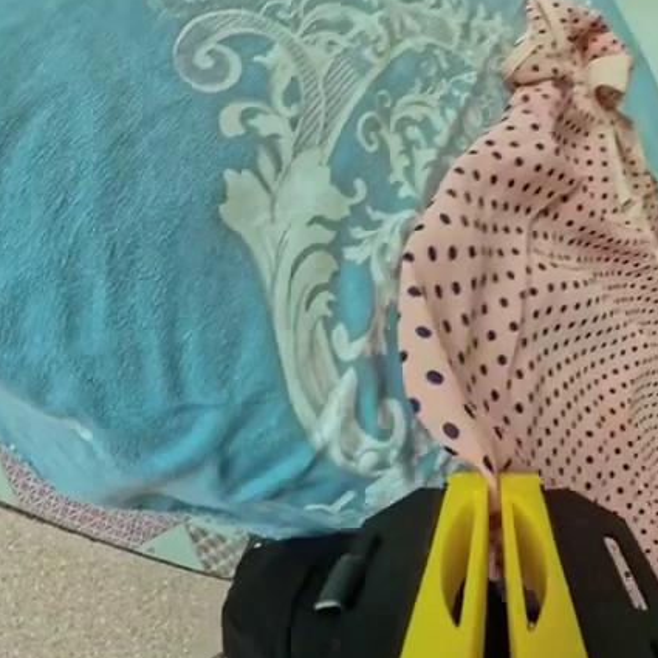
point (356, 250) distance from viewpoint: 9.0 in.
depth to point (163, 208): 7.0 in.
farther-by point (452, 146) vs point (228, 262): 4.0 in.
